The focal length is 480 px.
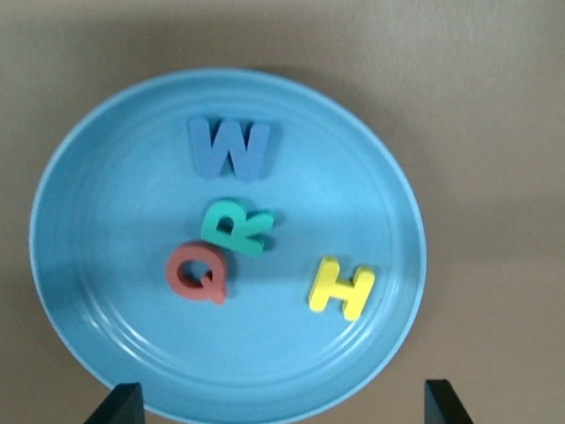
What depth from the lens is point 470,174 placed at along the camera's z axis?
244 mm

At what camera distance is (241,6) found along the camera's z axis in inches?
8.86

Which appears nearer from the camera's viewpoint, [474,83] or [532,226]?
[474,83]

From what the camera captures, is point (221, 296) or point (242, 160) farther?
point (221, 296)

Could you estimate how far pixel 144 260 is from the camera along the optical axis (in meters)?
0.263

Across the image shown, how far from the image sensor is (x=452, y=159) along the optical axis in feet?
0.795

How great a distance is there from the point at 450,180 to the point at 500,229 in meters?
0.041

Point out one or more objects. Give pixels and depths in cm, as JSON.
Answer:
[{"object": "blue plate", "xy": [80, 322], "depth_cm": 26.2}]

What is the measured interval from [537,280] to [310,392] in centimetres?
14.5

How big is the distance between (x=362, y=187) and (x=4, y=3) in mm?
189

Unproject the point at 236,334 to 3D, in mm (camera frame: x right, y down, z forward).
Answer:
(-26, 70, 273)

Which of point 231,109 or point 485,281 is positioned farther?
point 485,281

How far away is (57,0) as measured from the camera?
22.9 cm

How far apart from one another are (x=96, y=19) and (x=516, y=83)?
205mm

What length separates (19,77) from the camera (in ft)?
0.789

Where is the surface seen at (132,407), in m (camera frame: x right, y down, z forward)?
(-0.044, 0.058, 0.144)

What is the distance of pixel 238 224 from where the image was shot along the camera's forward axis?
0.812 feet

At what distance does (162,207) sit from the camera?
0.253 metres
